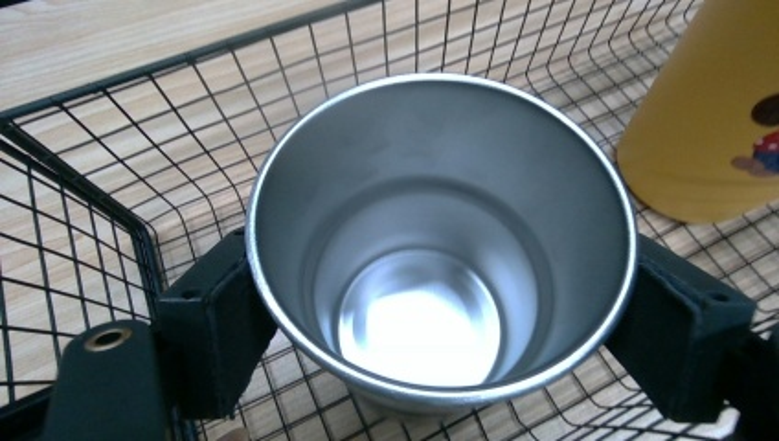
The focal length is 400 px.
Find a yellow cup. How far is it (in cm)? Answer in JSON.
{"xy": [699, 144], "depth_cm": 13.5}
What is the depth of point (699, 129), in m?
0.132
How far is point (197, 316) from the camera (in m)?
0.064
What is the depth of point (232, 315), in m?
0.072
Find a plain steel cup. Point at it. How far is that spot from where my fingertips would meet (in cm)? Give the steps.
Where the fingertips would meet: pixel (423, 247), depth ≈ 11.4 cm
Plain steel cup: pixel (441, 225), depth ≈ 12.7 cm
Ahead = object depth − fingertip depth = 12.7 − 11.4 = 1.3 cm
Right of the fingertips ≈ 0.7 cm
Down from the fingertips ≈ -0.6 cm
Total distance = √(ahead² + right² + down²) = √(1.3² + 0.7² + (-0.6)²) = 1.6 cm
